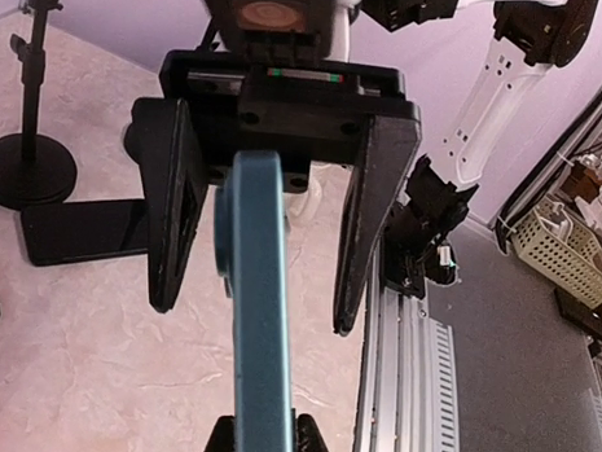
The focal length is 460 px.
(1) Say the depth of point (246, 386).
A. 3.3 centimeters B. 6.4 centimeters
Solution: B.
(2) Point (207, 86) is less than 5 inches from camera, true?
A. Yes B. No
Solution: B.
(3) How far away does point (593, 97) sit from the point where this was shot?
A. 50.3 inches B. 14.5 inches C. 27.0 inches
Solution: C.
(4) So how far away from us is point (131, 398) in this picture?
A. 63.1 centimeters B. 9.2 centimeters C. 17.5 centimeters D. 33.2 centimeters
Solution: D.
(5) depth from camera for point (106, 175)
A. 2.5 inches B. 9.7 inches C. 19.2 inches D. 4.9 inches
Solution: C.
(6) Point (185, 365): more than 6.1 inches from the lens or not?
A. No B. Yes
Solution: B.
